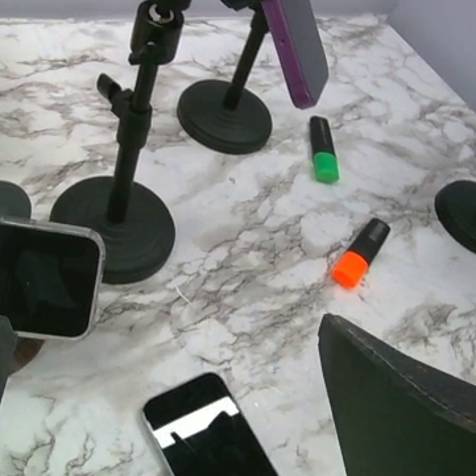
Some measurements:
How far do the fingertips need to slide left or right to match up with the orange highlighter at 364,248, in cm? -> Right 18.4 centimetres.
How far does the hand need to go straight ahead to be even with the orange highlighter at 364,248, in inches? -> About 10.3 inches.
